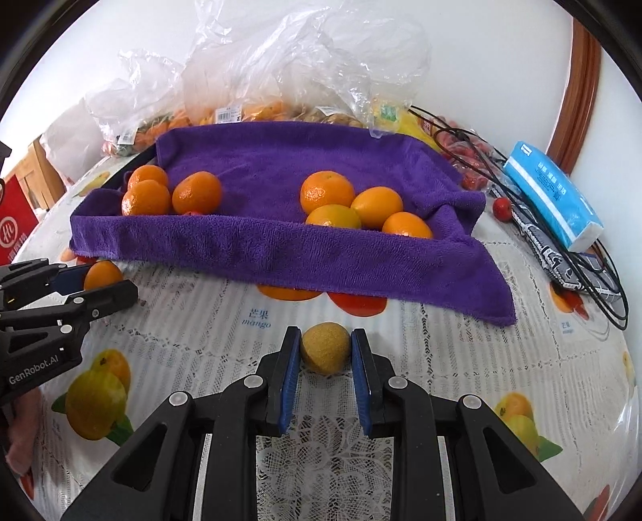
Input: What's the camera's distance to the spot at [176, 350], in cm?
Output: approximately 11.4cm
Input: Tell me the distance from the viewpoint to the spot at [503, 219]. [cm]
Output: approximately 22.3cm
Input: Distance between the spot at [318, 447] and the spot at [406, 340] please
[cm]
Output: approximately 7.5cm
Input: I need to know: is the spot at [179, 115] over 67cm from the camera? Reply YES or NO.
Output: NO
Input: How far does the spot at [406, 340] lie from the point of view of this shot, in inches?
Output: approximately 5.1in
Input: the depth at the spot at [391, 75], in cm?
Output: approximately 21.7cm
